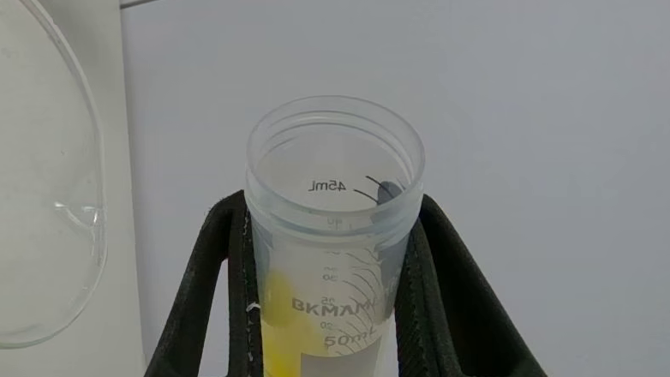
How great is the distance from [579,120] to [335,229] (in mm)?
308

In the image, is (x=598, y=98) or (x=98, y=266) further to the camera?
(x=598, y=98)

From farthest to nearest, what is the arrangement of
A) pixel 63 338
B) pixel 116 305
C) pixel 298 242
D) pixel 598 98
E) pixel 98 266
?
pixel 598 98 → pixel 116 305 → pixel 98 266 → pixel 63 338 → pixel 298 242

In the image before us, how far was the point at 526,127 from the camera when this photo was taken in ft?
1.209

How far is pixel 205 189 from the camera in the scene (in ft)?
1.272

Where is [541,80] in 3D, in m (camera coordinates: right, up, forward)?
(0.129, 0.067, 0.373)

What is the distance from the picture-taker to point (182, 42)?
16.23 inches

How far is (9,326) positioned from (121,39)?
25.1 cm

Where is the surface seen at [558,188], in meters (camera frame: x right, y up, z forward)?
(0.136, -0.001, 0.359)

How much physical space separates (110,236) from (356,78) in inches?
7.65

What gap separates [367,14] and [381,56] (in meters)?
0.032

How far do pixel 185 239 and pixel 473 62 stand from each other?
22.6 cm

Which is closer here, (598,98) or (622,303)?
(622,303)

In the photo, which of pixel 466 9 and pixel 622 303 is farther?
pixel 466 9

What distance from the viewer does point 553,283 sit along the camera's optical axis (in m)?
0.348

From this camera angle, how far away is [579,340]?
13.40 inches

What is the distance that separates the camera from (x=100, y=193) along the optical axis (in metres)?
0.340

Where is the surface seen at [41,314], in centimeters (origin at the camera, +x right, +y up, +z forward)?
(-14.1, -6.1, 25.1)

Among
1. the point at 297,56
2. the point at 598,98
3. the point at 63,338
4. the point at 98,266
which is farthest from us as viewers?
the point at 297,56

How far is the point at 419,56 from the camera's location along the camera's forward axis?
1.267ft

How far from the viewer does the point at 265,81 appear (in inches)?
15.66

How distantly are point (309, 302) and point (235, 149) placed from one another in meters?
0.293

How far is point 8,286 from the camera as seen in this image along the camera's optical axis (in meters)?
0.235
